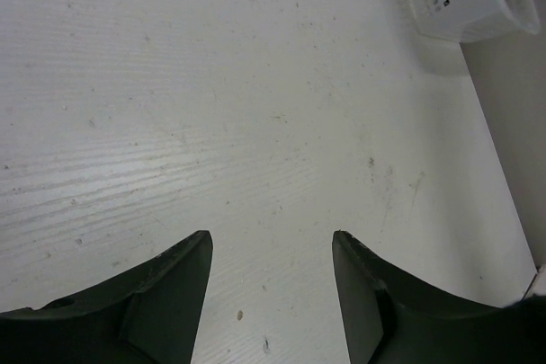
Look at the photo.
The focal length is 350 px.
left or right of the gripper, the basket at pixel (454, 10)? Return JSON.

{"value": "right"}

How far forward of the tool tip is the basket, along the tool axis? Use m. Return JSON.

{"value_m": 0.380}

